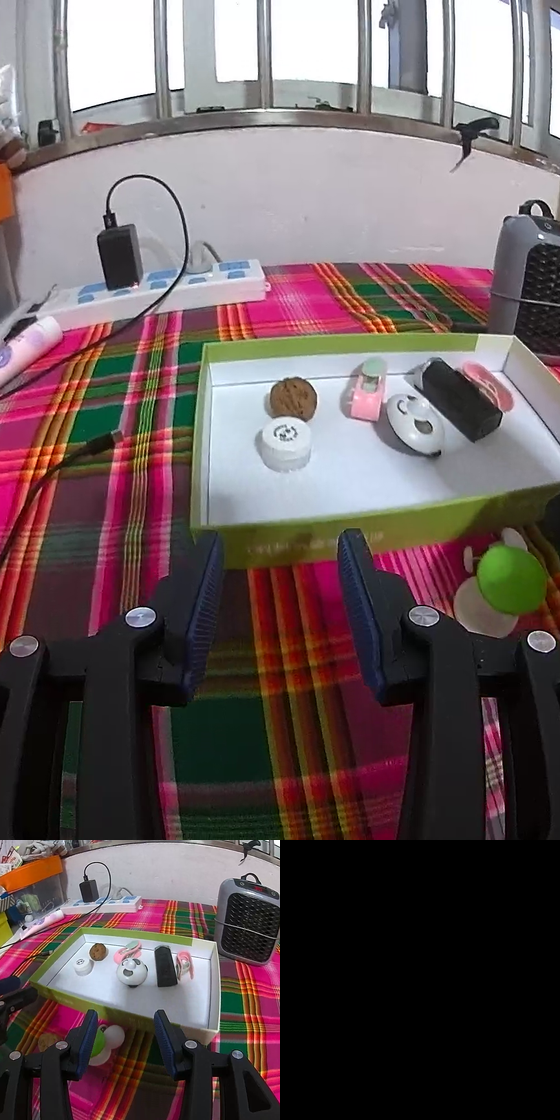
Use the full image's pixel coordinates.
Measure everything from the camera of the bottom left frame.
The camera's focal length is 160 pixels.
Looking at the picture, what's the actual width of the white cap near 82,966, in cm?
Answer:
~3.0 cm.
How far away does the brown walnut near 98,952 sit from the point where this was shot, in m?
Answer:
~0.251 m.
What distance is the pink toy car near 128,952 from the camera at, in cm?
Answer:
~23.8 cm.
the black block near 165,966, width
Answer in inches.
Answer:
~1.0 in.
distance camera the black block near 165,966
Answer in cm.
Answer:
~20.7 cm.
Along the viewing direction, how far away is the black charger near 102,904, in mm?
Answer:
~414 mm.
